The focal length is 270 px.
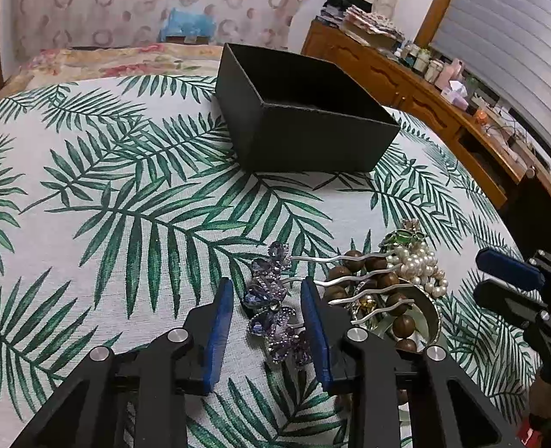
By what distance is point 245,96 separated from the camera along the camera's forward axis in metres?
0.17

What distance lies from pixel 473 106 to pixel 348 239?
1604 millimetres

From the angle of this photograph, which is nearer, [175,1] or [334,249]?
[334,249]

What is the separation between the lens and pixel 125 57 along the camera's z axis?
0.87m

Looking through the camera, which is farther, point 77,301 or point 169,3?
point 169,3

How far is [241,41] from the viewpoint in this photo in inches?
65.74

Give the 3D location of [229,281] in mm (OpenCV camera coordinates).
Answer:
(-20, 25, 114)

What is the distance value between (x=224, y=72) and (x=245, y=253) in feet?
0.54

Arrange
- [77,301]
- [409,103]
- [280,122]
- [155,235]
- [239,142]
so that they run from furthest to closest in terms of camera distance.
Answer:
1. [409,103]
2. [239,142]
3. [280,122]
4. [155,235]
5. [77,301]

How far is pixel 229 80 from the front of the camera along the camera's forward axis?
0.19m

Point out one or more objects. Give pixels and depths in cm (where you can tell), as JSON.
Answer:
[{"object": "pearl strand", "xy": [419, 266]}, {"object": "wooden dresser", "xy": [441, 106], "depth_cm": 103.2}, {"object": "brown wooden bead bracelet", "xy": [381, 284]}, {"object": "open black box", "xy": [302, 119], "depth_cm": 15.9}, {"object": "purple jewelled hair comb", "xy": [273, 314], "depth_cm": 12.3}]

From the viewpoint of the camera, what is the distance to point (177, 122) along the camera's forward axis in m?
0.20

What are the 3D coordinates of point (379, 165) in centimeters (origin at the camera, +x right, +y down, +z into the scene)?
(10.7, -5.9, 25.4)

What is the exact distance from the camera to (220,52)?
1081 mm

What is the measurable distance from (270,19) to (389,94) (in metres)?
1.11

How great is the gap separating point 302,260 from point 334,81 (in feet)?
0.69

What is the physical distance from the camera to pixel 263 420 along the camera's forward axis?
9.6cm

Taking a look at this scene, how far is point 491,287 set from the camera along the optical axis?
0.11 metres
